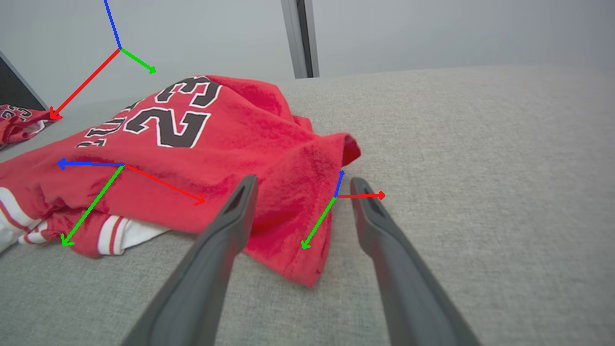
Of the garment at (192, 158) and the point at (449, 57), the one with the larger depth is the point at (449, 57).
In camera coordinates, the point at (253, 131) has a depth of 7.6 inches.
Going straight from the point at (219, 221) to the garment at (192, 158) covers 4.4 inches.
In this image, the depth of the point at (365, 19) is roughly 21.9 inches.
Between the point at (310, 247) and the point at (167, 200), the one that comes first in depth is the point at (310, 247).
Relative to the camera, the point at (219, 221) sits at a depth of 3.1 inches.
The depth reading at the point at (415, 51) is 22.8 inches.
